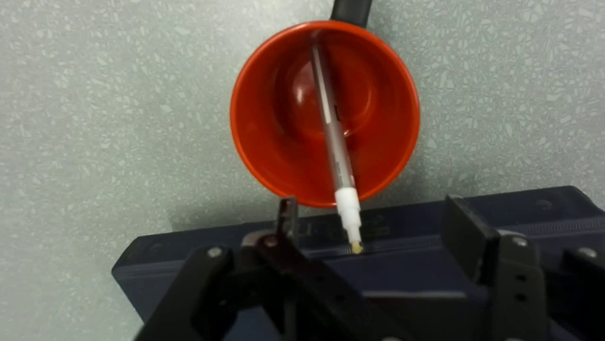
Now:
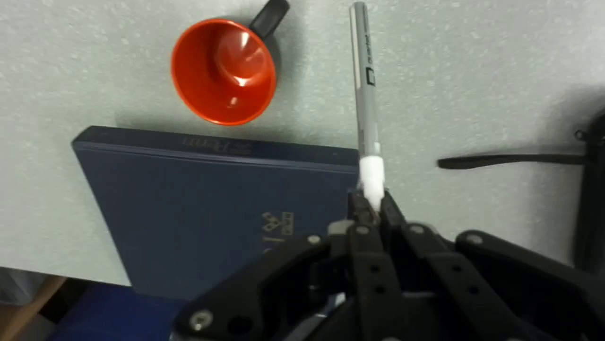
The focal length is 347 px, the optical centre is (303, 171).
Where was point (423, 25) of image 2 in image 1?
out of view
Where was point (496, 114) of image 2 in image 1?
out of view
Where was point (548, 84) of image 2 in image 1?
out of view
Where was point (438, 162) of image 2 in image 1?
out of view
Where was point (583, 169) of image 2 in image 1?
out of view
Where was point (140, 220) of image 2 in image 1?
out of view
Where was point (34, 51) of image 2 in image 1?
[56, 152]
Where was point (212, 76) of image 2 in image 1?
[299, 124]
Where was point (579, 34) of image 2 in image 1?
out of view
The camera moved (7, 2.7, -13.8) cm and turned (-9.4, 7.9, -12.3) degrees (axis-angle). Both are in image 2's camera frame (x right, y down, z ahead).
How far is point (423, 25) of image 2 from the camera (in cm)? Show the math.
Same point in image 1: out of view, so can't triangulate
Depth by eye ≈ 33.4 cm
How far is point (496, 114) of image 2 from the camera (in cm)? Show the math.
Same point in image 1: out of view, so can't triangulate
Depth by eye ≈ 37.2 cm
